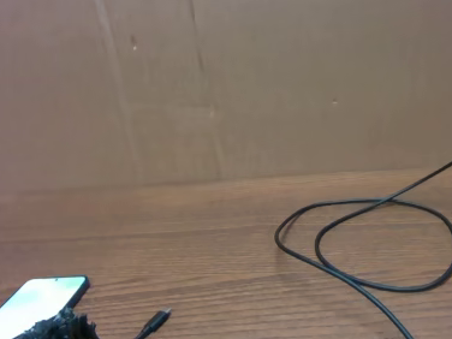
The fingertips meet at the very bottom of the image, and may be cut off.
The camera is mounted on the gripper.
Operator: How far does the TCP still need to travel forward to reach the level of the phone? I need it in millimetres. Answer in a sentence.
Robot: For the fingertips to be even with the phone, the arm must advance 250 millimeters.
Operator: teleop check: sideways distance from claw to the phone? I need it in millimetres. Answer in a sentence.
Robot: For the fingers to line up with the phone, the hand should shift 252 millimeters left.
